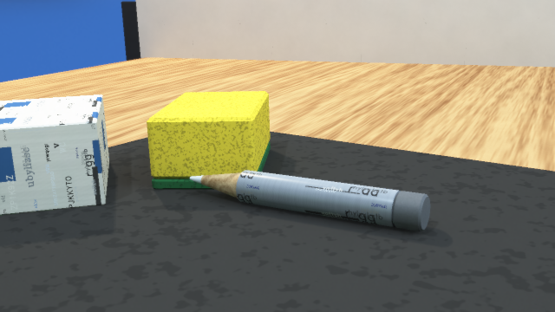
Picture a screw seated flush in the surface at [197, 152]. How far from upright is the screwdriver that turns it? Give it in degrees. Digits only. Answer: 90
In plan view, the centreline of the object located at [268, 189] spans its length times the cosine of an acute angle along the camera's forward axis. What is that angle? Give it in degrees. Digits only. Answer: 60
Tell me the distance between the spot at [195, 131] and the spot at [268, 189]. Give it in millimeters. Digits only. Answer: 59
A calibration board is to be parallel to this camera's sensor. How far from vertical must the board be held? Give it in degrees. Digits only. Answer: 15
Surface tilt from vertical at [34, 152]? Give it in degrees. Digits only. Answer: 0
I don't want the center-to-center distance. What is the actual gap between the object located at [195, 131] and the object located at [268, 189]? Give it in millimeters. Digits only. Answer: 4
